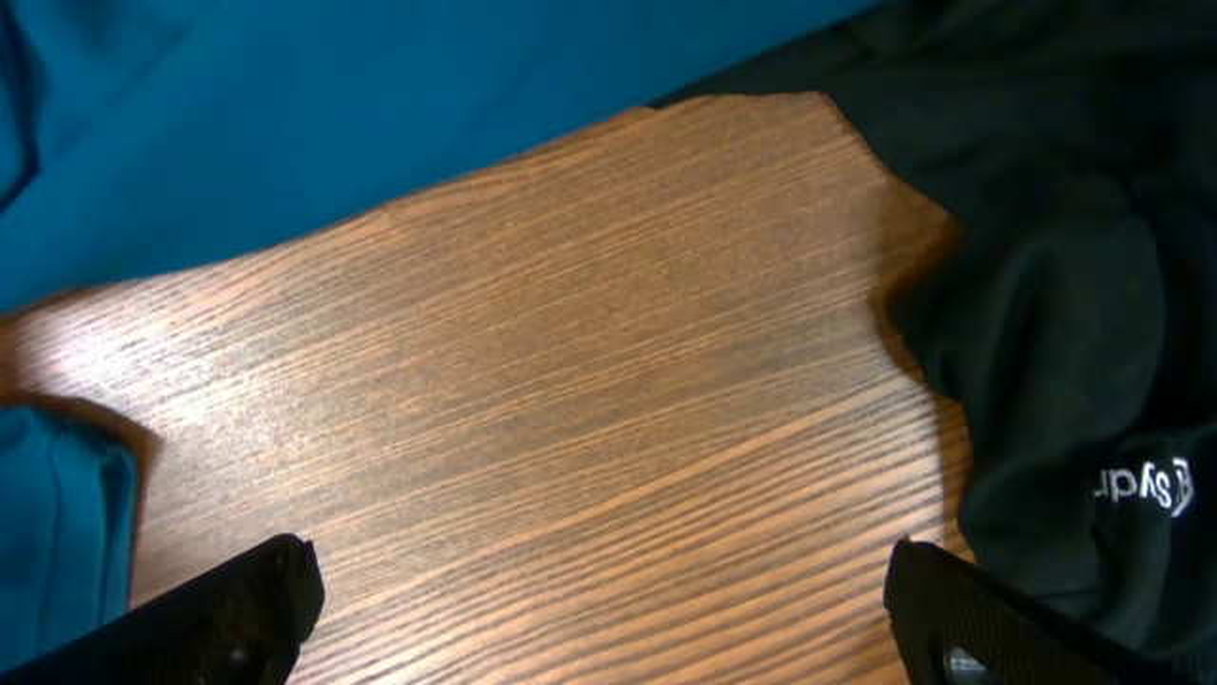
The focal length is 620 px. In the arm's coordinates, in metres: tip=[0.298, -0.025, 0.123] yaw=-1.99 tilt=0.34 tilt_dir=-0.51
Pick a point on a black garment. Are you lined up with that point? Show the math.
Black garment: pixel (1065, 286)
Where the gripper would land: (593, 402)
Offset right in the picture ≈ 0.148 m
Offset up in the picture ≈ 0.044 m
Picture right, in the arm's axes = (cos(yaw), sin(yaw)) = (cos(-1.99), sin(-1.99)) = (-0.407, -0.913)
Picture up, in the arm's axes = (-sin(yaw), cos(yaw)) = (0.913, -0.407)
Move = offset right × picture right + offset up × picture up = 0.148 × (-0.407, -0.913) + 0.044 × (0.913, -0.407) = (-0.020, -0.153) m
New position = tip + move = (0.298, -0.025) + (-0.020, -0.153) = (0.278, -0.178) m
Length of the move = √((-0.020)² + (-0.153)²) = 0.154 m
Lined up (within 0.02 m)? 0.154 ≥ 0.02, so no
